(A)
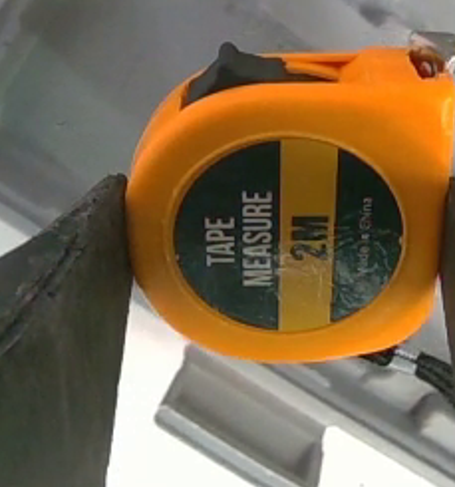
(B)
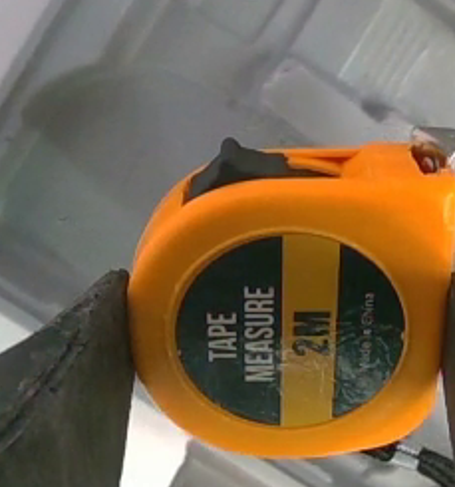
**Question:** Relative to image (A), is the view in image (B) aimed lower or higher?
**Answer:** Higher.

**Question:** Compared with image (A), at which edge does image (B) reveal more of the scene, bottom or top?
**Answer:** Top.

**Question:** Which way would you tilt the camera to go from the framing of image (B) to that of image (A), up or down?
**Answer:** Down.

